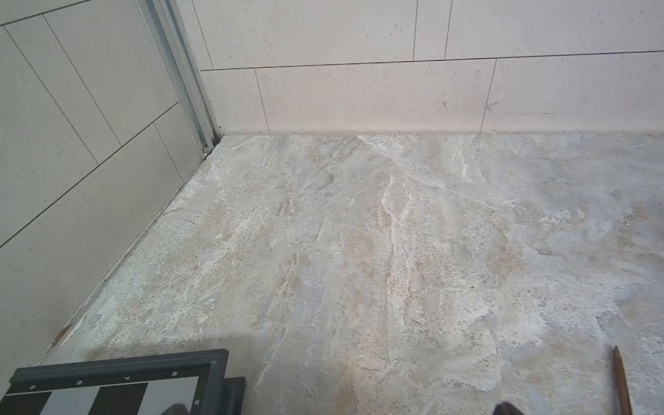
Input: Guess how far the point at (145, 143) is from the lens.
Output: about 0.392 m
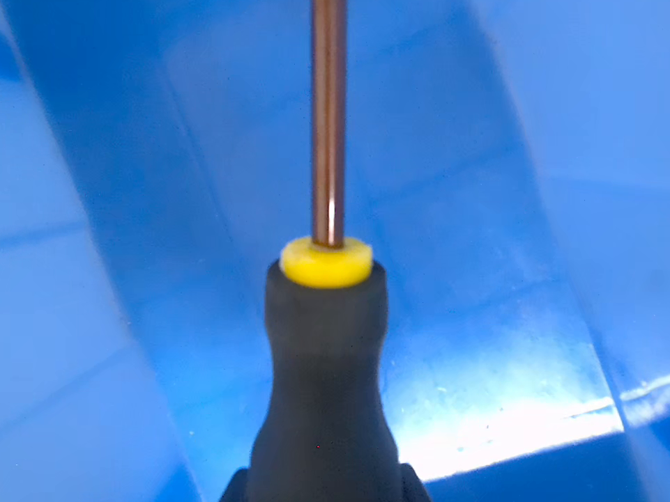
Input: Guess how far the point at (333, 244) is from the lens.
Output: about 0.080 m
